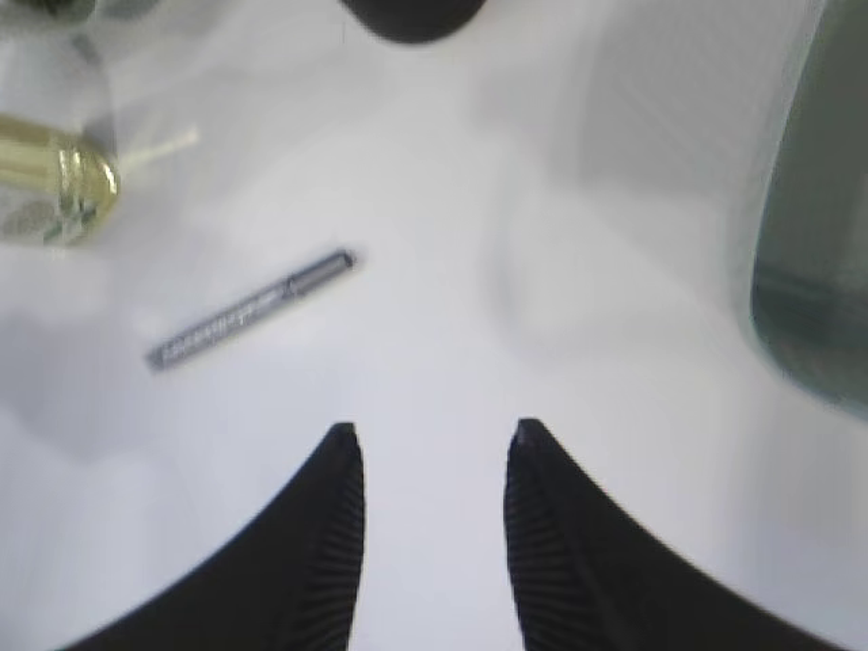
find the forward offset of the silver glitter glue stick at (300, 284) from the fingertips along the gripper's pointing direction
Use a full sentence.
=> In the pointing direction, the distance still to close between the jaws and the silver glitter glue stick is 8.5 in.
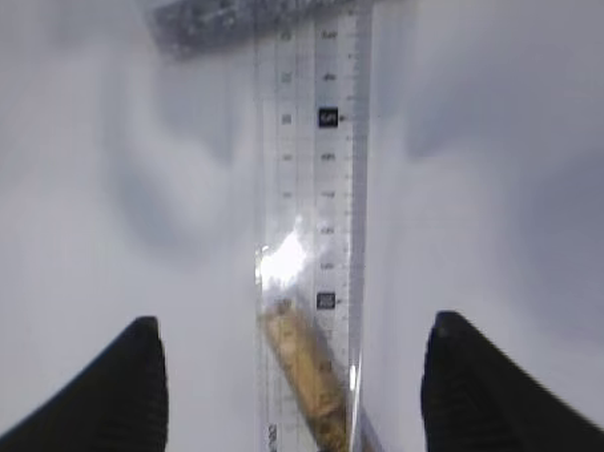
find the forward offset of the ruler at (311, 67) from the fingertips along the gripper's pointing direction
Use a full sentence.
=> In the pointing direction, the distance still to close between the jaws and the ruler at (311, 67) is 2.9 in.
